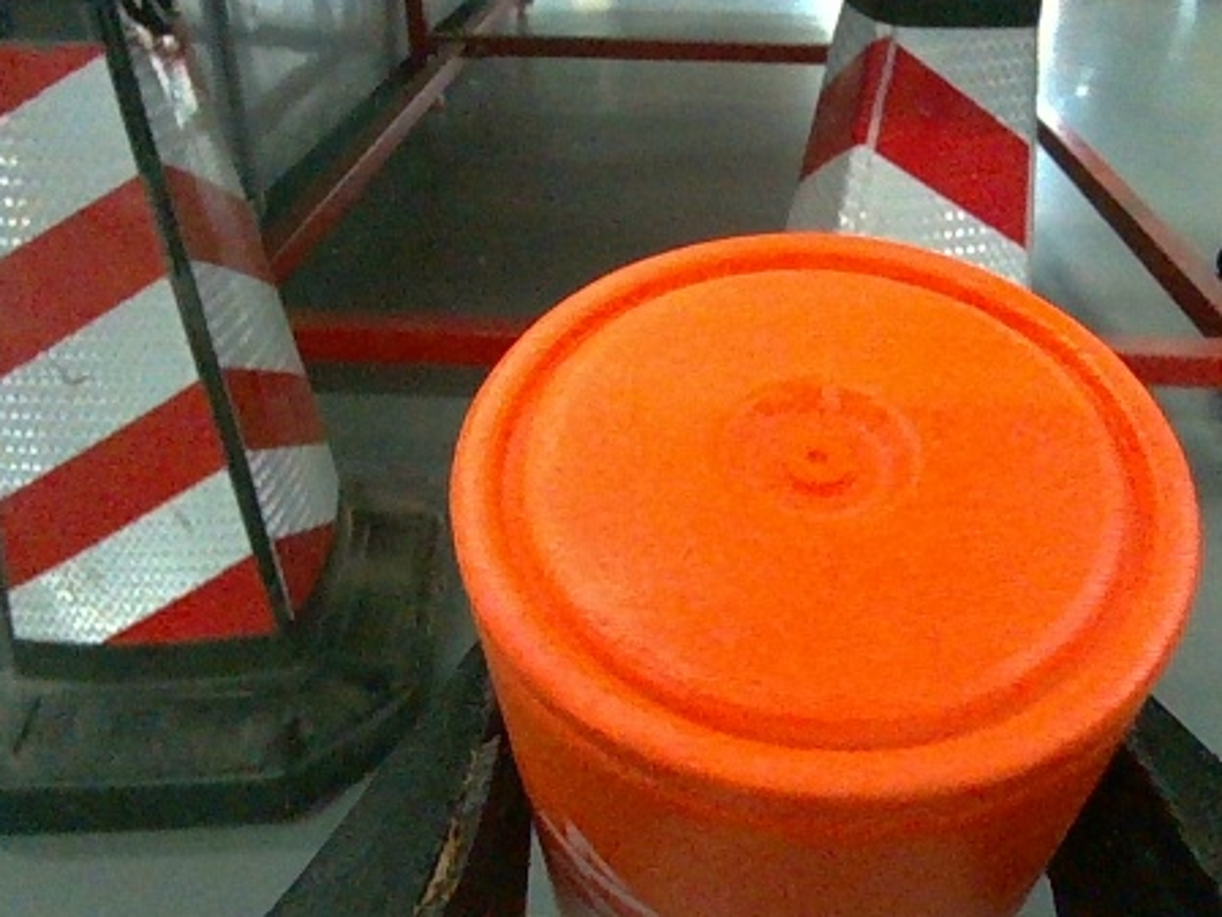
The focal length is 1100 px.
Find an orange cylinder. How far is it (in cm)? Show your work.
Pixel: (823, 526)
Endpoints: (512, 735), (1196, 541)
Size in the image = √((1196 - 512)² + (735 - 541)²) = 711 px
Physical size ≈ 4.3 cm
Depth = focal length · physical size / size in the image = 1100 · 4.3 / 711 = 6.7 cm
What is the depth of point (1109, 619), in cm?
6.4
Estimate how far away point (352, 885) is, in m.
0.066
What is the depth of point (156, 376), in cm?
69.9
